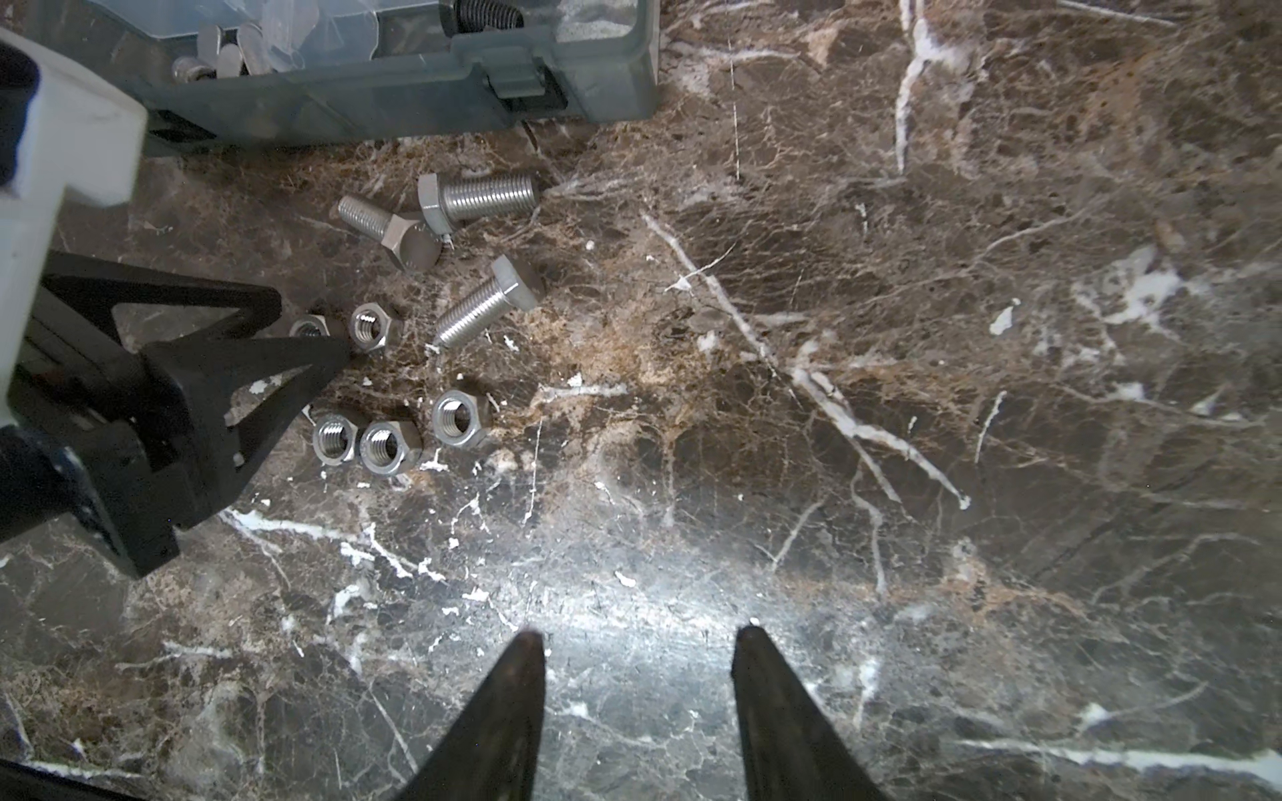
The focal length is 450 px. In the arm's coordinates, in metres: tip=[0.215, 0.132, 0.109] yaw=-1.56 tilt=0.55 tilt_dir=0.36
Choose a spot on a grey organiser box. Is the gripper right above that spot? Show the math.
Grey organiser box: pixel (576, 65)
Where the gripper would land: (689, 535)
Error right in the picture ≈ -0.037 m
Error up in the picture ≈ 0.166 m
Picture right, in the arm's axes = (cos(yaw), sin(yaw)) = (cos(-1.56), sin(-1.56)) = (0.011, -1.000)
Picture up, in the arm's axes = (-sin(yaw), cos(yaw)) = (1.000, 0.011)
Move = error right × picture right + error up × picture up = -0.037 × (0.011, -1.000) + 0.166 × (1.000, 0.011) = (0.166, 0.039) m
New position = tip + move = (0.215, 0.132) + (0.166, 0.039) = (0.381, 0.171) m
Length of the move = √(0.166² + 0.039²) = 0.171 m
Lined up (within 0.02 m)? 0.171 ≥ 0.02, so no
